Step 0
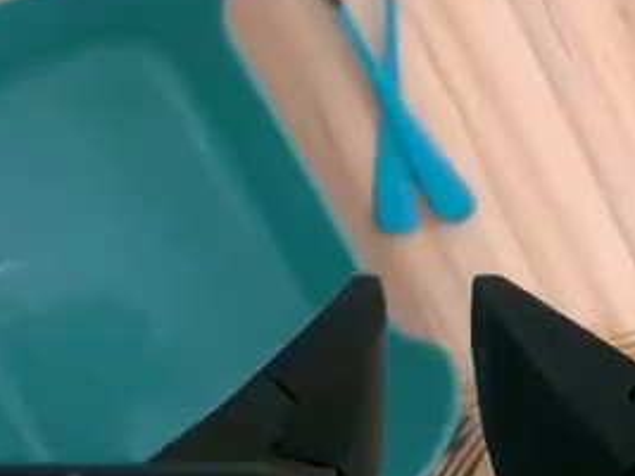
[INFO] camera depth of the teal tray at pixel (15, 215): 29.2 cm.
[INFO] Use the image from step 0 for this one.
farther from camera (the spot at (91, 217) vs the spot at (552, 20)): The spot at (552, 20).
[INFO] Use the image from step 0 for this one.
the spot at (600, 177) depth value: 37.9 cm.
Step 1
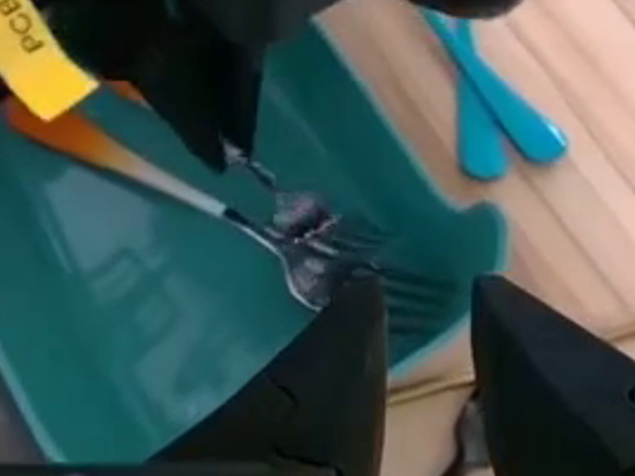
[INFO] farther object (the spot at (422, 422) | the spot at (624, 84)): The spot at (624, 84).
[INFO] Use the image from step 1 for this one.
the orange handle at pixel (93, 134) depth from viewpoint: 32.0 cm.
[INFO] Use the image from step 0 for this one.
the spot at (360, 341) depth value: 8.2 cm.
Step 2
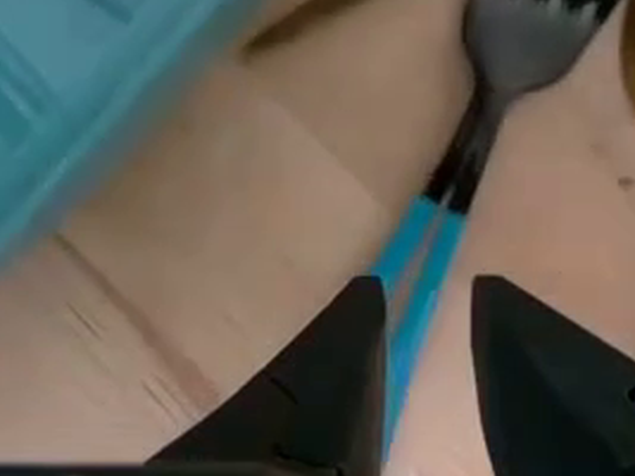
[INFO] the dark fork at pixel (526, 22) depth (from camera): 13.2 cm.
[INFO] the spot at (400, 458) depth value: 14.9 cm.
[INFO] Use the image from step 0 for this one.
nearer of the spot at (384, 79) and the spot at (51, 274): The spot at (51, 274).
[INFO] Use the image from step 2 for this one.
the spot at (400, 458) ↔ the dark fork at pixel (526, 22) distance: 8.4 cm.
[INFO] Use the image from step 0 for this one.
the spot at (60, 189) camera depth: 29.8 cm.
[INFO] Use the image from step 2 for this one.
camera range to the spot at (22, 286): 15.0 cm.
